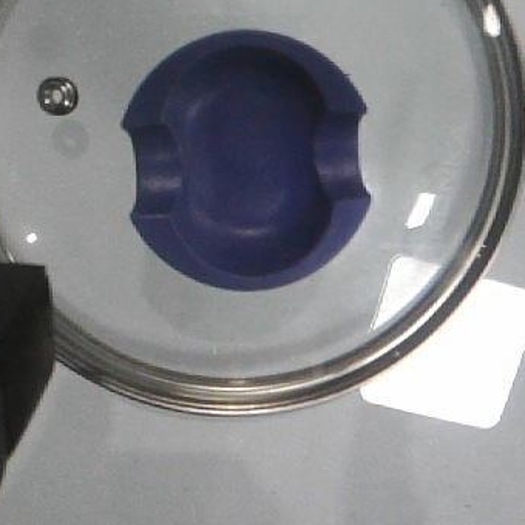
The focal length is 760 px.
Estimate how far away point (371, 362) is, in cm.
24.5
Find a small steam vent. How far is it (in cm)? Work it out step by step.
Pixel: (54, 94)
Opposite edges: (36, 96), (77, 96)
Apparent span = 77 - 36 = 41 px
True span ~ 1.1 cm
Distance = focal length * true span / apparent span = 760 * 1.1 / 41 = 20.4 cm
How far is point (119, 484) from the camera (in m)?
0.24
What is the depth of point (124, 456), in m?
0.24
